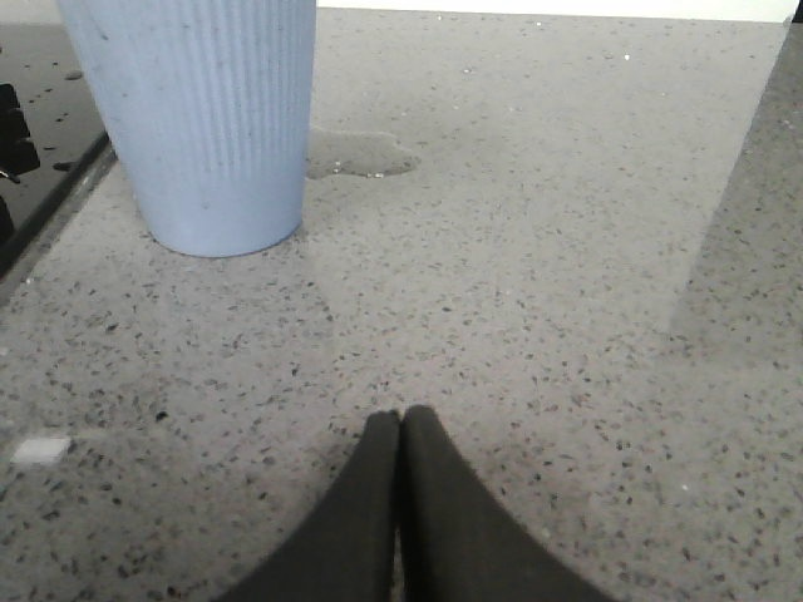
What horizontal-and-vertical displacement aligns the gripper with the pale blue ribbed cup? Round it. -> About 6 centimeters left and 6 centimeters up.
how far in front of the tool tip is the pale blue ribbed cup, along the approach
Round it. -> The pale blue ribbed cup: 8 centimeters.
